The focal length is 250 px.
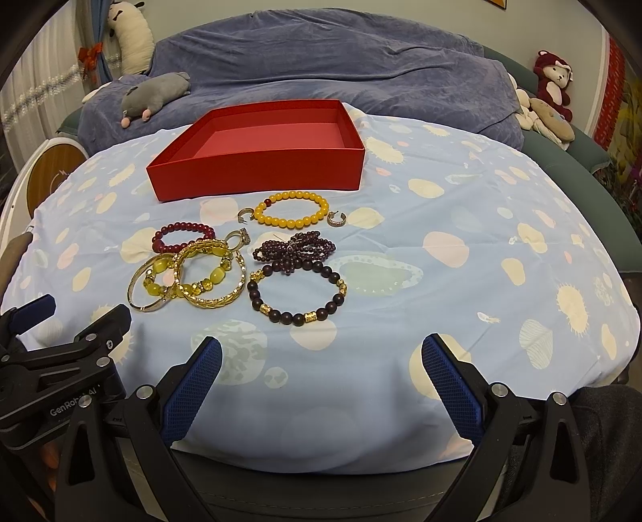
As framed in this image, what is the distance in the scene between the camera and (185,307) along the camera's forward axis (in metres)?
0.163

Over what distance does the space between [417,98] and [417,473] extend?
115.7 cm

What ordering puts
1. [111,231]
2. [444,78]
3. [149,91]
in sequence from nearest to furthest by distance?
1. [111,231]
2. [149,91]
3. [444,78]

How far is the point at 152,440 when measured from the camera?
0.044 meters

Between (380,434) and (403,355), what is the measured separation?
5.2 centimetres

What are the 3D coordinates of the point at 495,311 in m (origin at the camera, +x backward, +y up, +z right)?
(-0.164, -0.033, 0.140)

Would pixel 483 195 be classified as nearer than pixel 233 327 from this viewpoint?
No

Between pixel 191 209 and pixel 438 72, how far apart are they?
1377 millimetres

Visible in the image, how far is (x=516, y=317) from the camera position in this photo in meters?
0.159

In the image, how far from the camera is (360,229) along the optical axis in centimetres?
21.8

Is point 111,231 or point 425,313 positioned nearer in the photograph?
point 425,313

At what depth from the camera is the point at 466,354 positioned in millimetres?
142

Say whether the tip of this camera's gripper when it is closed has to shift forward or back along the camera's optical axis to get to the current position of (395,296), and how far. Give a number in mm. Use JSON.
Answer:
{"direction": "forward", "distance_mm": 45}

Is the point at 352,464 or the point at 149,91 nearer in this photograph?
the point at 352,464

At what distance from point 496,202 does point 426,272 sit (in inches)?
7.51

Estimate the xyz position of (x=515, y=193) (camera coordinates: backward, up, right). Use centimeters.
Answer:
(-29.3, 12.1, 30.5)

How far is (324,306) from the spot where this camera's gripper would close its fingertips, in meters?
0.042

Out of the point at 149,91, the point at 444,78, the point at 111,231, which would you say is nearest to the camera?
the point at 111,231

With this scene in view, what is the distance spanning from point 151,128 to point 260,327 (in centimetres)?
115.1

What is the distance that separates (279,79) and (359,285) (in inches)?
51.02

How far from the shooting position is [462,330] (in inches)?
6.08

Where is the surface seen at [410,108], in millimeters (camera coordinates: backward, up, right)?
(-792, 642, 349)

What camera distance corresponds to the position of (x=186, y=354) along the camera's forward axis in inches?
5.56

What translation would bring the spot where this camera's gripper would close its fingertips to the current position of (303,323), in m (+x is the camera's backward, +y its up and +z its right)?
(-0.030, 0.002, -0.013)

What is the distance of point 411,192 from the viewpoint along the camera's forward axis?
261mm

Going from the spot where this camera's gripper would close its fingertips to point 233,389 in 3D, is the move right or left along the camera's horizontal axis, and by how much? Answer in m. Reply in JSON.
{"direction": "left", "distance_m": 0.054}

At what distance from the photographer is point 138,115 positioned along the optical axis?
0.753 metres
